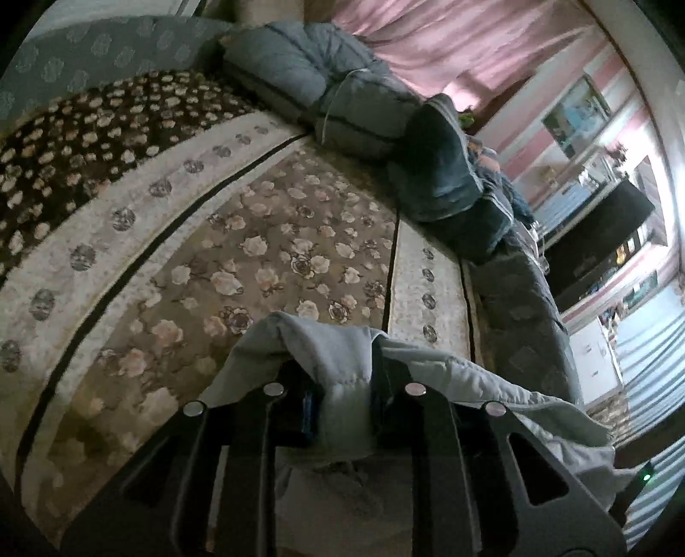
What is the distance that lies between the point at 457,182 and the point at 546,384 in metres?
0.611

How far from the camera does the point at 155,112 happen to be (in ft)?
1.398

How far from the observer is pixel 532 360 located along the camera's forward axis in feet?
1.617

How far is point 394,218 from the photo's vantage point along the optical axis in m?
0.726

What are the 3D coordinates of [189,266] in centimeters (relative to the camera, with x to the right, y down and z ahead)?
(-21.5, -1.4, 32.5)

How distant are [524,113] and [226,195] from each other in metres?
1.719

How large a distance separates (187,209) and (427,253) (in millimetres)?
614

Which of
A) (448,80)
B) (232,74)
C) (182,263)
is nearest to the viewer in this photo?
(182,263)

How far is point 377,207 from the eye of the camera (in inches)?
27.75

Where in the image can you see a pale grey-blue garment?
[326, 343]

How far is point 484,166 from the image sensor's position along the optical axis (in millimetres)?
986

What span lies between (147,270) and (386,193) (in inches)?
27.22

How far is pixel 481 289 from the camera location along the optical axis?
0.749 m

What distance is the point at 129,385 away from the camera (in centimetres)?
20.4

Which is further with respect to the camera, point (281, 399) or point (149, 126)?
point (149, 126)

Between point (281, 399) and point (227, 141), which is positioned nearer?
point (281, 399)

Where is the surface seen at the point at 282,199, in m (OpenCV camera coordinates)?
(-0.121, -0.153, 0.507)

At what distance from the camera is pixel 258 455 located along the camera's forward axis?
0.163 ft
